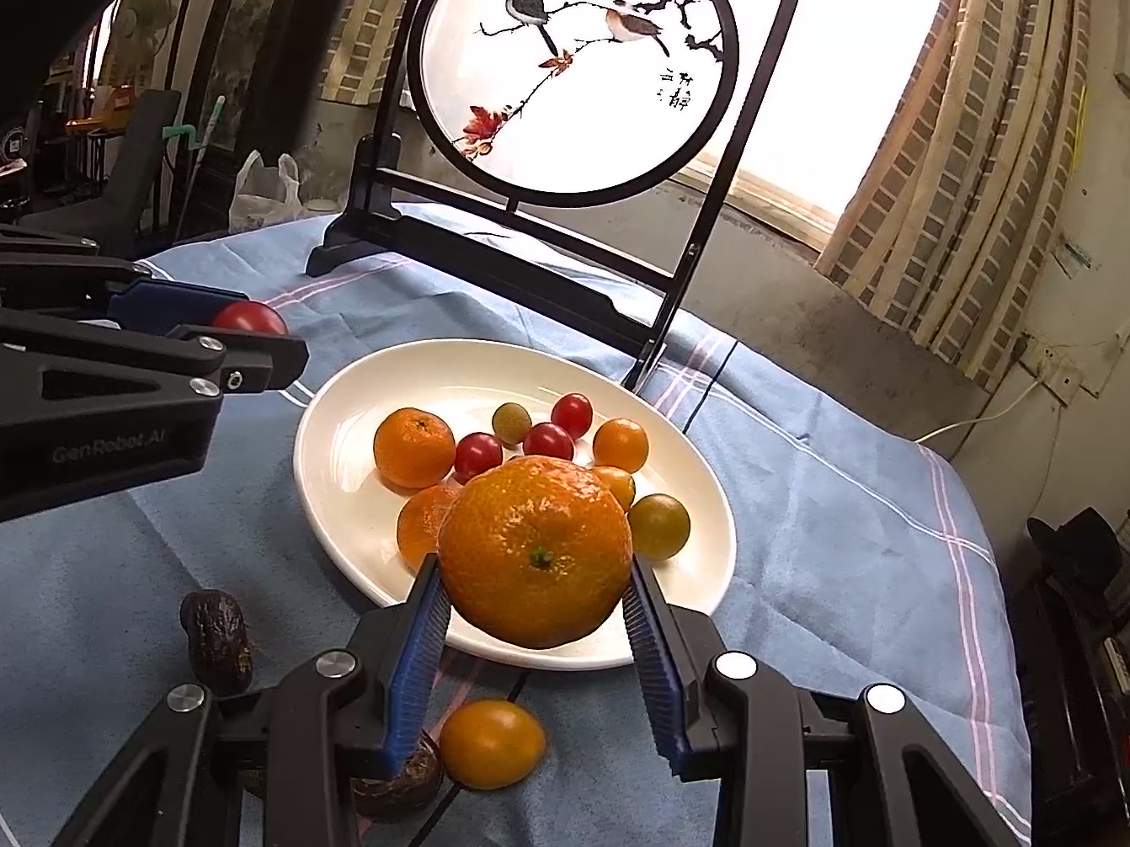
The real-world width of the tangerine at (536, 540) is close to 41 millimetres.
Of the white plate at (461, 381) and the tangerine at (536, 540), the one with the larger depth is the white plate.
Going straight from the white plate at (461, 381) to the red tomato at (481, 450) covers 90 millimetres.
